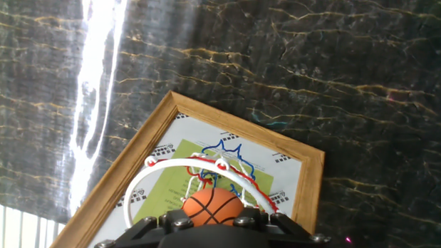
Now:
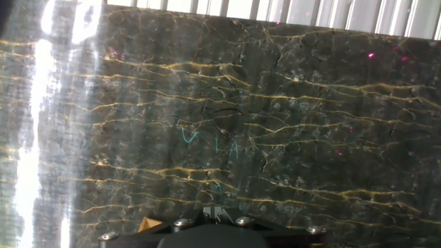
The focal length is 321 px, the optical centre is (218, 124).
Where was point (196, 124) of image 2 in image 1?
[222, 6]
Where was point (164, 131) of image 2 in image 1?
[191, 11]
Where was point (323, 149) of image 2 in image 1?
[345, 40]
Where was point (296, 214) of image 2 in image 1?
[308, 103]
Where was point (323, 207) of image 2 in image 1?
[336, 99]
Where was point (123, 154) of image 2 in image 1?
[154, 31]
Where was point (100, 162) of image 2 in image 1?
[134, 37]
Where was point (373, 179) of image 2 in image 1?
[393, 76]
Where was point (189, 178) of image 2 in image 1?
[211, 60]
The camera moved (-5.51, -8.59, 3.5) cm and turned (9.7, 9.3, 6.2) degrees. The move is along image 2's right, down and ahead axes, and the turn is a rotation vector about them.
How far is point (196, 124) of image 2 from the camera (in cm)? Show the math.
In image 1: (222, 6)
Lens distortion: small
Without the rotation = (222, 6) rotated by (-9.7, -9.3, -6.2) degrees = (161, 66)
Parallax in y = 66 - 124 = -58 px
Pixels from centre = 66 - 124 = -58 px
Depth = (focal length × move down - pixels from centre × move ahead) / parallax = (321 × (-8.59) - (-58) × 3.5) / (-58) = (-2757.39 - (-203)) / (-58) = -2554.39 / (-58) = 44.0 cm
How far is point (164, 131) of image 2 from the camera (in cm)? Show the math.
In image 1: (191, 11)
Lens distortion: small
Without the rotation = (191, 11) rotated by (-9.7, -9.3, -6.2) degrees = (131, 73)
Parallax in y = 73 - 131 = -58 px
Pixels from centre = 73 - 124 = -51 px
Depth = (focal length × move down - pixels from centre × move ahead) / parallax = (321 × (-8.59) - (-51) × 3.5) / (-58) = (-2757.39 - (-178.5)) / (-58) = -2578.89 / (-58) = 44.5 cm
